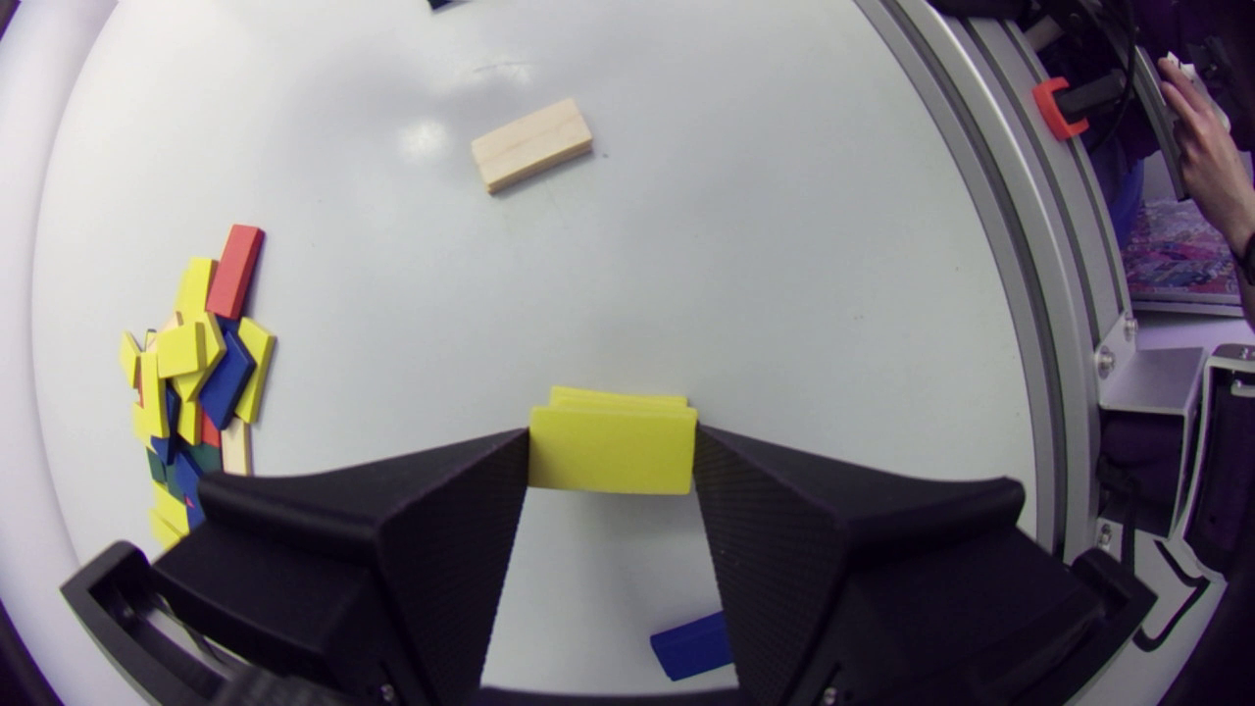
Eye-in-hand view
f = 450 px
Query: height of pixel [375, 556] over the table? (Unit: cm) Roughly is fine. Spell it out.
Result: ten centimetres
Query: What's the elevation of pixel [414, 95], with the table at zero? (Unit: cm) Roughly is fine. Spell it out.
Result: zero centimetres
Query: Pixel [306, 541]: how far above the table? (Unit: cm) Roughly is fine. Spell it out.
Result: ten centimetres
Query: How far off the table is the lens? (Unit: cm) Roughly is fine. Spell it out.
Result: fifteen centimetres
